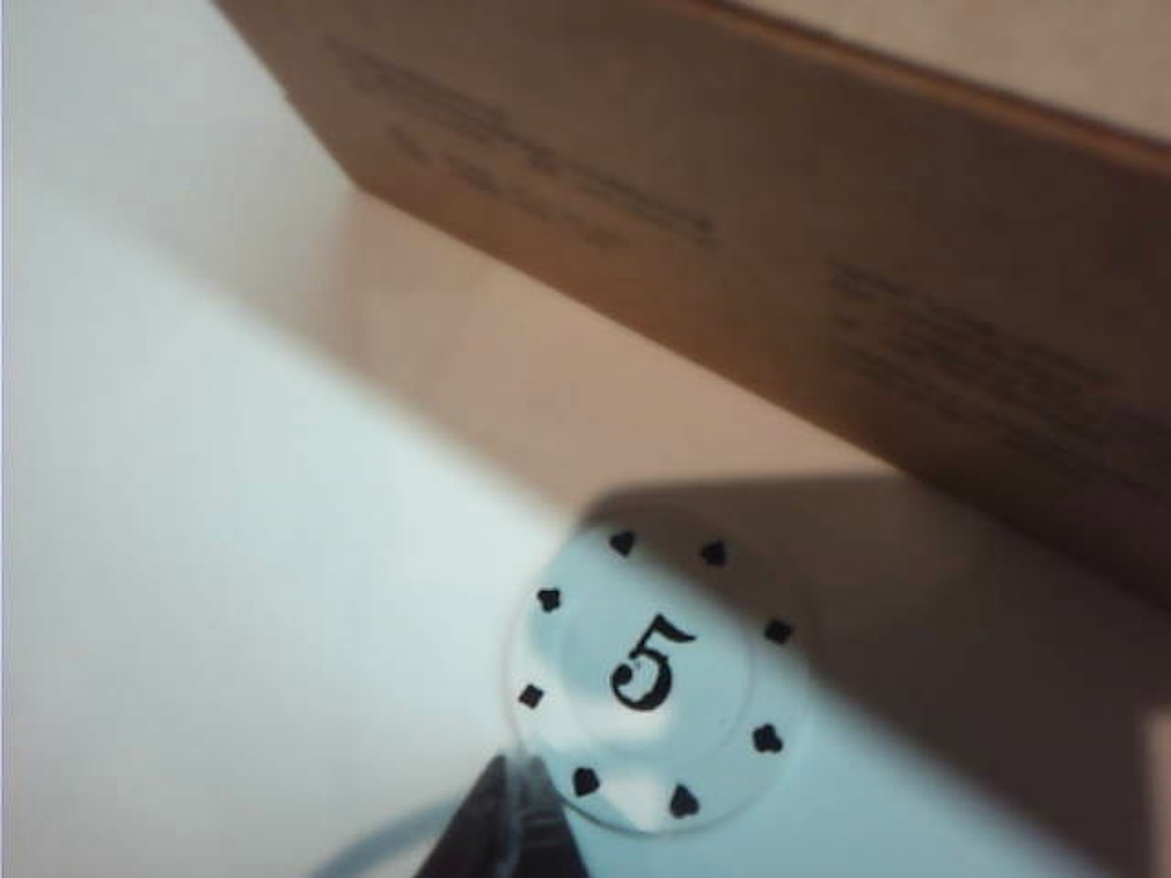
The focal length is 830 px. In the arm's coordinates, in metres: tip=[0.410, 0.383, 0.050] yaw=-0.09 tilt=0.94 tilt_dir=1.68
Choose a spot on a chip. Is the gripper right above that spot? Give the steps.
Chip: pixel (650, 670)
Going straight down, the gripper lands at: (548, 759)
Gap right in the image ≈ 0.013 m
Gap up in the image ≈ 0.011 m
Image right, in the arm's axes = (cos(yaw), sin(yaw)) = (cos(-0.09), sin(-0.09)) = (0.996, -0.090)
Image up, in the arm's axes = (-sin(yaw), cos(yaw)) = (0.090, 0.996)
Move = gap right · image right + gap up · image up = 0.013 · (0.996, -0.090) + 0.011 · (0.090, 0.996) = (0.014, 0.010) m
Target = tip + move = (0.410, 0.383) + (0.014, 0.010) = (0.424, 0.393) m
Length of the move = √(0.014² + 0.010²) = 0.017 m
Lined up (within 0.02 m)? 0.017 < 0.02, so yes
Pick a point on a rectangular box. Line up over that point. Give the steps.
Rectangular box: pixel (824, 277)
Going straight down, the gripper lands at: (548, 759)
Gap right in the image ≈ 0.038 m
Gap up in the image ≈ 0.041 m
Image right, in the arm's axes = (cos(yaw), sin(yaw)) = (cos(-0.09), sin(-0.09)) = (0.996, -0.090)
Image up, in the arm's axes = (-sin(yaw), cos(yaw)) = (0.090, 0.996)
Move = gap right · image right + gap up · image up = 0.038 · (0.996, -0.090) + 0.041 · (0.090, 0.996) = (0.042, 0.037) m
Target = tip + move = (0.410, 0.383) + (0.042, 0.037) = (0.452, 0.420) m
Length of the move = √(0.042² + 0.037²) = 0.056 m
Lined up already (within 0.02 m)? 0.056 ≥ 0.02, so no
